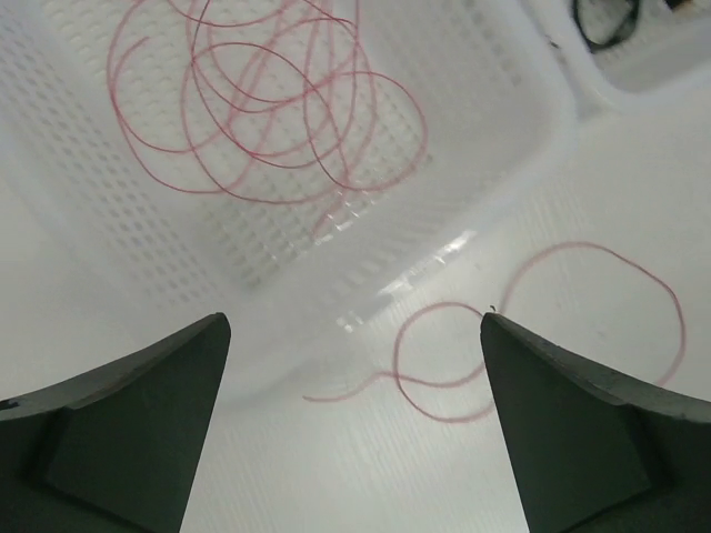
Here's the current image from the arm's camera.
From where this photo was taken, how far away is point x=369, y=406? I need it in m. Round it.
0.33m
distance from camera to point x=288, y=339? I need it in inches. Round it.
9in
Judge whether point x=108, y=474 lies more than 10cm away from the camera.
no
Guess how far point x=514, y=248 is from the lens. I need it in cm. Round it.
35cm
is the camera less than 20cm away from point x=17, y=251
no
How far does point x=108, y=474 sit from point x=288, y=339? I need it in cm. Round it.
15cm
